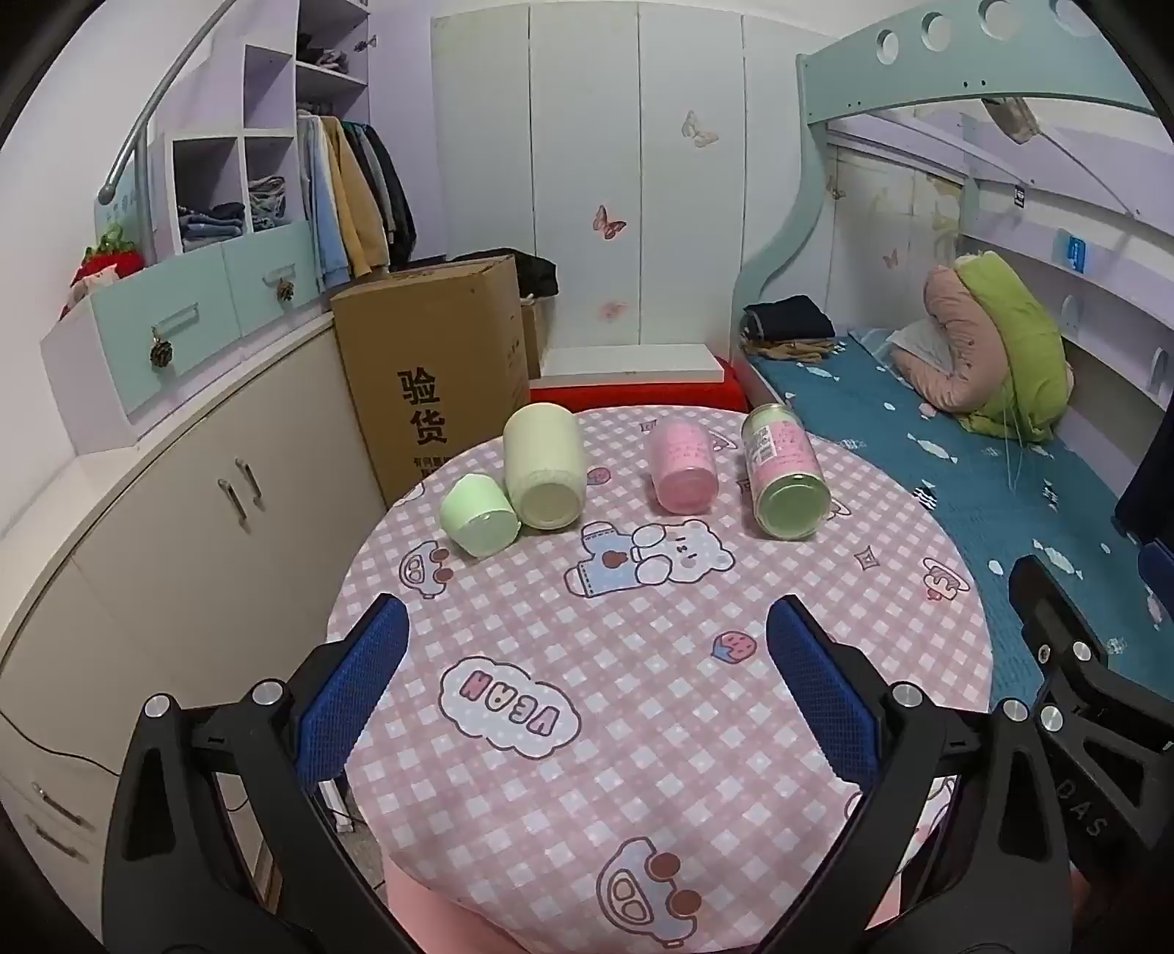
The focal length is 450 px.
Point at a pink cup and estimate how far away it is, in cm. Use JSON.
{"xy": [683, 469], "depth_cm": 37.6}
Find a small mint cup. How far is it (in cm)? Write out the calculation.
Location: (478, 524)
Opposite edges: (455, 484), (502, 549)
Size in the image = sqrt((502 - 455)^2 + (549 - 484)^2) = 80 px
Actual size: about 6.7 cm
Depth = focal length * actual size / size in the image = 450 * 6.7 / 80 = 37.7 cm
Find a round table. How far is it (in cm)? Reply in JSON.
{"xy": [918, 660], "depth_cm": 24.3}
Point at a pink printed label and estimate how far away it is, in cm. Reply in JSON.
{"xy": [786, 472], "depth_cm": 34.1}
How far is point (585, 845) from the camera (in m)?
0.18
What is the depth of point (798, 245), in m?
1.46
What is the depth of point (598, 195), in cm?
142.2
